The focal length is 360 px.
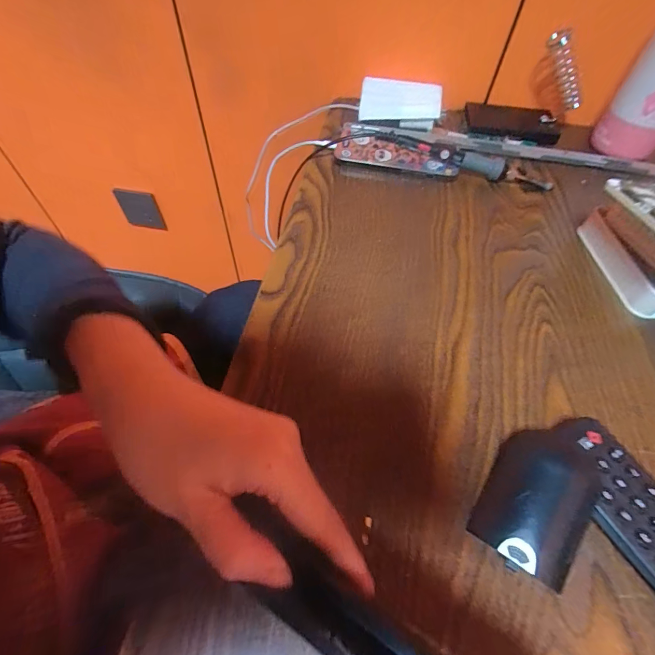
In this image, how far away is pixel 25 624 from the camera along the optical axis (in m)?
0.255

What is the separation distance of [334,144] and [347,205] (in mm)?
93

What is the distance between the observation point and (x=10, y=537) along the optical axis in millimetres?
282

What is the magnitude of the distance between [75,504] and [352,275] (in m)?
0.329

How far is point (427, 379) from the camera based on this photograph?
26.5 cm

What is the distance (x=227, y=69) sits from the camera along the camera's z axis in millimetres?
445

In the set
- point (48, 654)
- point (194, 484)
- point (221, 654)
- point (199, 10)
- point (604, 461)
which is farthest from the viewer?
point (199, 10)

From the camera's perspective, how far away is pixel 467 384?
0.263m

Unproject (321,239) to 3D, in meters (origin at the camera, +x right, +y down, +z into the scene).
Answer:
(-0.006, -0.083, 0.338)

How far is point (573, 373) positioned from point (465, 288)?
10.3 cm

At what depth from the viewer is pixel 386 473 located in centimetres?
22.9

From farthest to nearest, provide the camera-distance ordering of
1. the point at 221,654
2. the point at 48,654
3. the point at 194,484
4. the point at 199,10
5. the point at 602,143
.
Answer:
1. the point at 602,143
2. the point at 199,10
3. the point at 48,654
4. the point at 221,654
5. the point at 194,484

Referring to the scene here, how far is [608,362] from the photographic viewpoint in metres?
0.273

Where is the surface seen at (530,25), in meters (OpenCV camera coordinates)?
(0.220, -0.328, 0.390)

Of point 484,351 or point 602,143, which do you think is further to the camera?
point 602,143

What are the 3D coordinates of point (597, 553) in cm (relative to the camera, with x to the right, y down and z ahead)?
(15.4, 12.8, 20.5)

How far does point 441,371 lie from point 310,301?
4.62 inches

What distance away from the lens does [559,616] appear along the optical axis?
18.9 centimetres

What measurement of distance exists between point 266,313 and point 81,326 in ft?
0.422

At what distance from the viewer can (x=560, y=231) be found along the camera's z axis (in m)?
0.354

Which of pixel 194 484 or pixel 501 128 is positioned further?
pixel 501 128

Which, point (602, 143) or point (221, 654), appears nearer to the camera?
point (221, 654)

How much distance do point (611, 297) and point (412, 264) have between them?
0.558ft
